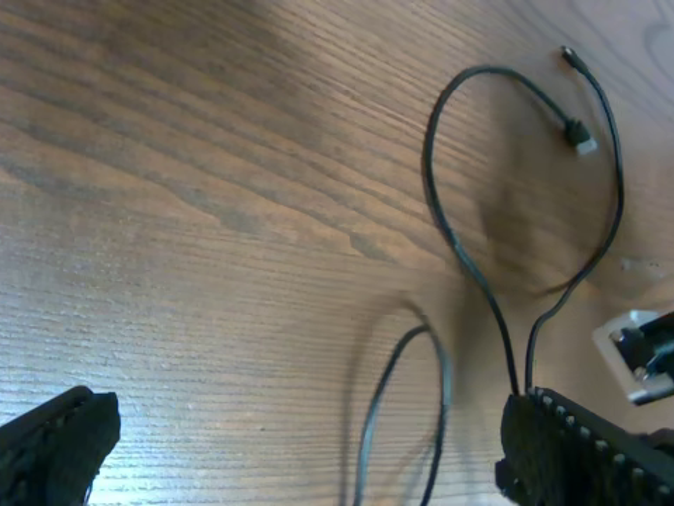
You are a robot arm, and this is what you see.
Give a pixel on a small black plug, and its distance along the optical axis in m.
(580,137), 0.387 m
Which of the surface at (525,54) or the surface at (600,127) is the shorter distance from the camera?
The surface at (525,54)
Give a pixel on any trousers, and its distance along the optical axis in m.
Not in the image
